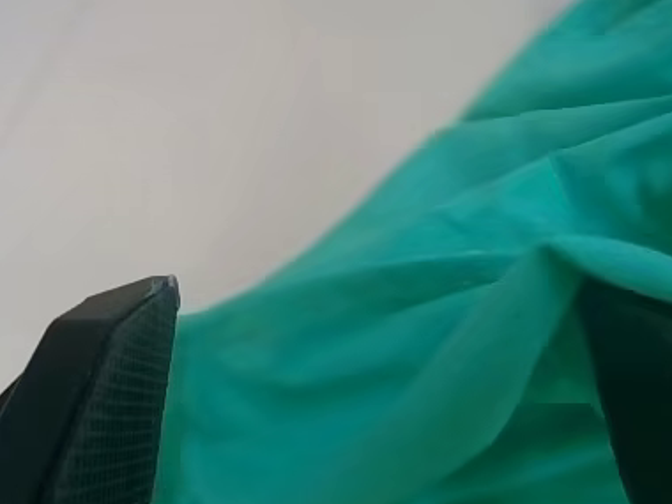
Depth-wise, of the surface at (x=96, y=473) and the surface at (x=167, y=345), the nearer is the surface at (x=96, y=473).
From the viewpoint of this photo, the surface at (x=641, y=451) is 8 cm away.
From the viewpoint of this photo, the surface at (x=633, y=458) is 8 cm away.
